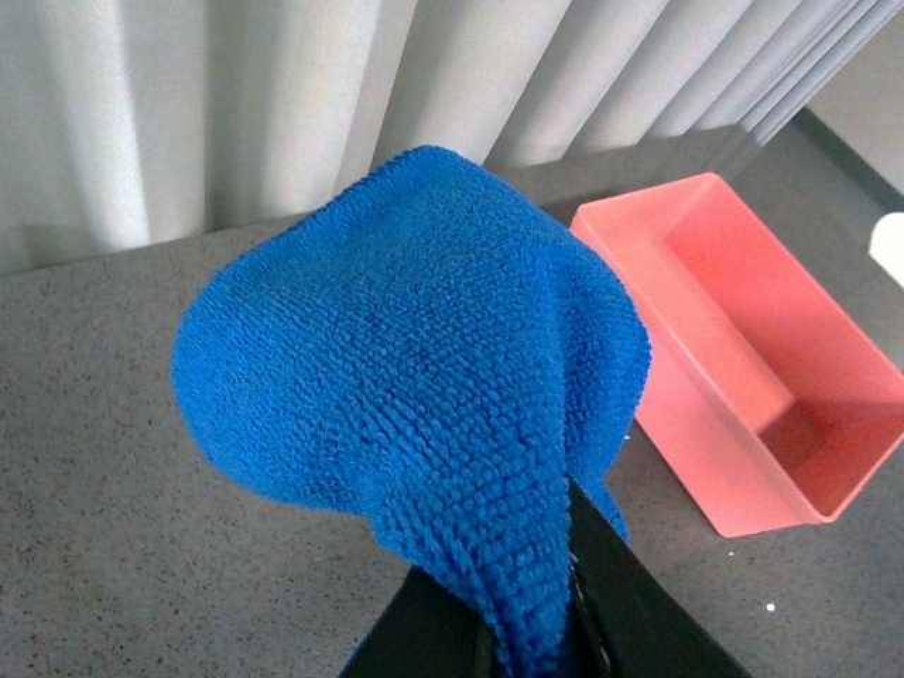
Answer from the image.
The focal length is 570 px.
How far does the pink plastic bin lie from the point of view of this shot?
60.4 cm

